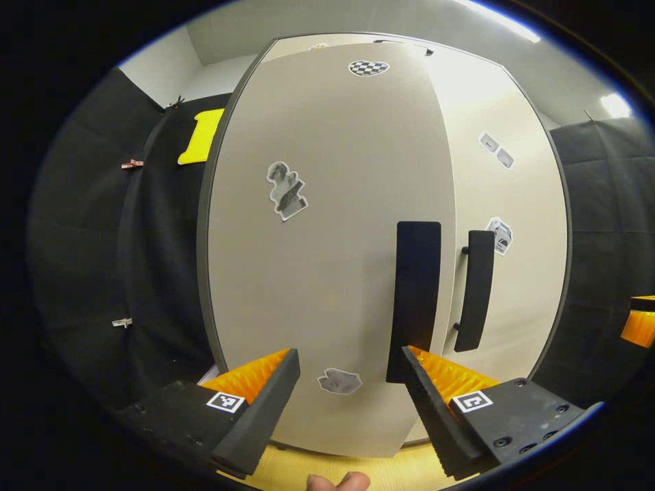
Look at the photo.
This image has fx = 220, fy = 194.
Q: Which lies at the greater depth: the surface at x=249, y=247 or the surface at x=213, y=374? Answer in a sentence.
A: Comparing the surface at x=213, y=374 and the surface at x=249, y=247, the more distant object is the surface at x=213, y=374.
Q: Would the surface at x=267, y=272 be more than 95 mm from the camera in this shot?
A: Yes.
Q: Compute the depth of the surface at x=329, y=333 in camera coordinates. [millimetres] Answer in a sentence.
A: As far as I can tell, the surface at x=329, y=333 is 185 mm from the camera.
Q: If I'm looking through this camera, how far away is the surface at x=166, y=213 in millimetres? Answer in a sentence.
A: Looking through the camera, the surface at x=166, y=213 is about 649 mm away.
